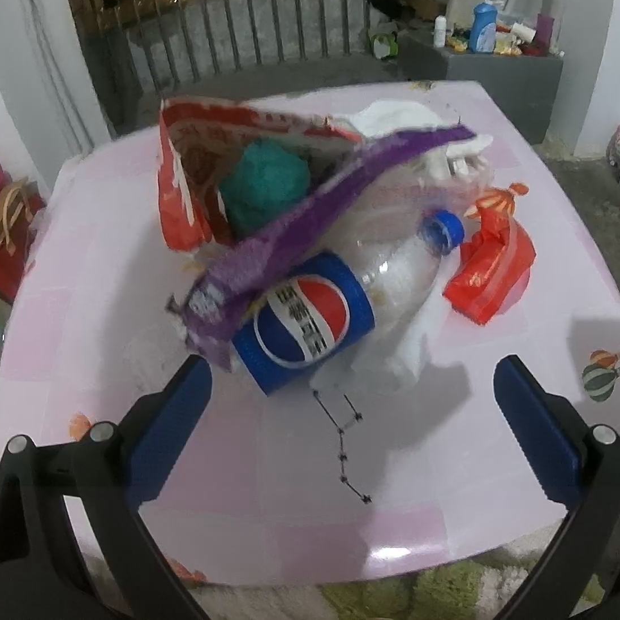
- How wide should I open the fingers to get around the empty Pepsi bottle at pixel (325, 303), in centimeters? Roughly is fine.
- Roughly 5cm.
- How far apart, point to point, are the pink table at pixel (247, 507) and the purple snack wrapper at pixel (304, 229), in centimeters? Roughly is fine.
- 16cm or so.
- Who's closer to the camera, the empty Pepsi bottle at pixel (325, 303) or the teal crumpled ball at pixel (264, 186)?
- The empty Pepsi bottle, by the look of it.
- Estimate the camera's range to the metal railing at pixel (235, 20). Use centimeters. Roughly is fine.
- About 170cm.
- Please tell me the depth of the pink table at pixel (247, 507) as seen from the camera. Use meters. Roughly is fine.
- It's about 0.16m away.
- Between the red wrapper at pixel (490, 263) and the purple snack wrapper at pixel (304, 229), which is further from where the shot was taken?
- The more distant is the red wrapper.
